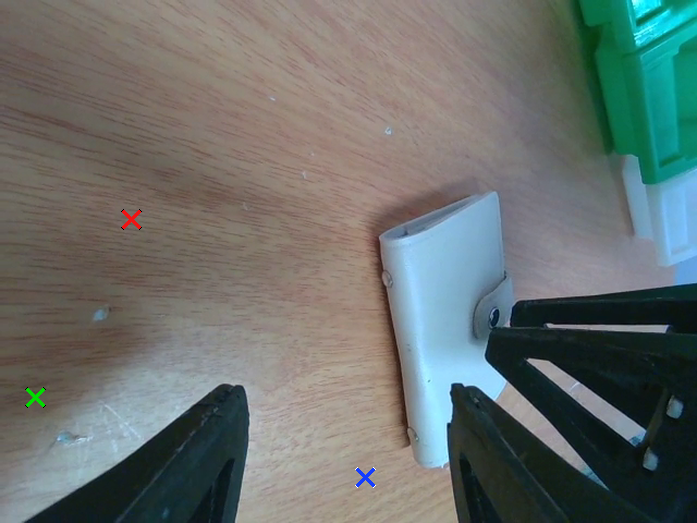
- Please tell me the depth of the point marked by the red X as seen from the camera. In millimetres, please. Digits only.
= 103
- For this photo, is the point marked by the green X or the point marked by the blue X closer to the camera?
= point marked by the green X
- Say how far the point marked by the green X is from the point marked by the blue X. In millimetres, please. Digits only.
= 128
